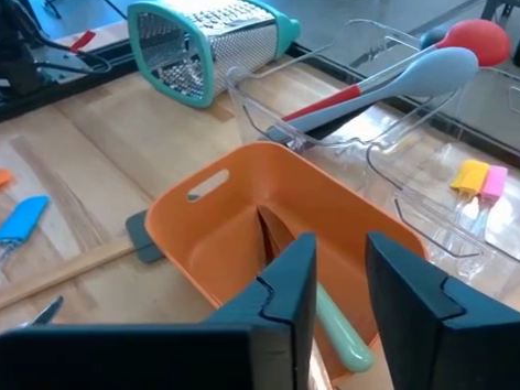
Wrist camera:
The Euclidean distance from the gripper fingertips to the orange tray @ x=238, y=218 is 28.0 centimeters.
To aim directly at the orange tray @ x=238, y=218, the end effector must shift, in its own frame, down.
